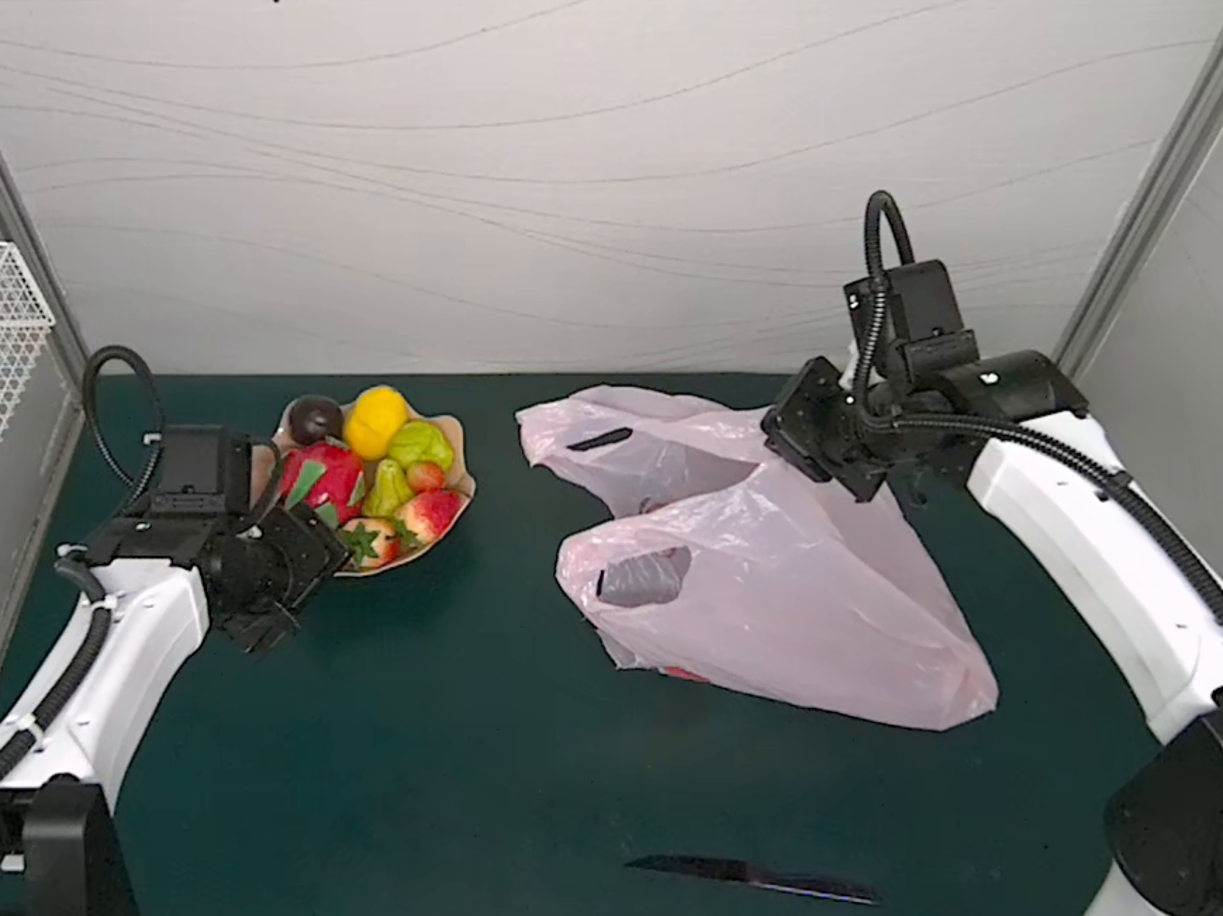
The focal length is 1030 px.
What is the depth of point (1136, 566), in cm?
51.8
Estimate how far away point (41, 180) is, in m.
1.057
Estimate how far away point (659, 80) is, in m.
0.982
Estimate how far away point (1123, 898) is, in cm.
56.6
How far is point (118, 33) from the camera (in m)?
0.948
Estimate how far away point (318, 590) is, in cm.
80.9
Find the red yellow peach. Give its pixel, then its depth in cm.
(436, 507), 103.0 cm
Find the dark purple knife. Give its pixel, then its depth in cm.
(770, 878), 86.9 cm
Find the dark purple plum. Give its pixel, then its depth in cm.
(314, 420), 109.1 cm
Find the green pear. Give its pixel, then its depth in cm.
(387, 497), 104.4 cm
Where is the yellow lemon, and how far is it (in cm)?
(377, 417), 109.6 cm
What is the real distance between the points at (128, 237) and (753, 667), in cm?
79.3
